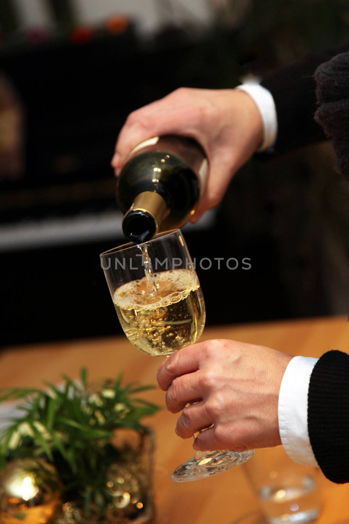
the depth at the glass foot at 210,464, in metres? 0.715 metres
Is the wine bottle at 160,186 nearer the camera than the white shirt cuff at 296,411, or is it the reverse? the white shirt cuff
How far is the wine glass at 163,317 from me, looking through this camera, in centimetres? 72.5 centimetres
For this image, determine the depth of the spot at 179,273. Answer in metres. 0.745 metres
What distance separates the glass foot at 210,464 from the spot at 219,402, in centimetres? 8.2 centimetres
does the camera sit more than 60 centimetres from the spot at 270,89 yep
